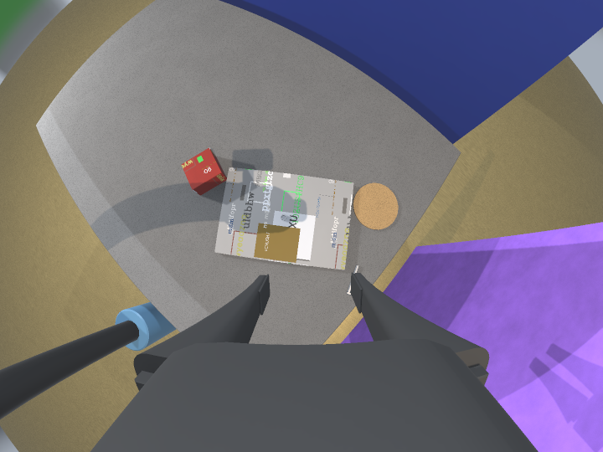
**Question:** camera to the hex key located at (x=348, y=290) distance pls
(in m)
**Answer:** 0.449 metres

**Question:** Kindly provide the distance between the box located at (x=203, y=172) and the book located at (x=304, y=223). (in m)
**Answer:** 0.202 metres

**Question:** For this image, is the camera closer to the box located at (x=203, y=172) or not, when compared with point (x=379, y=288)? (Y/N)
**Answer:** Y

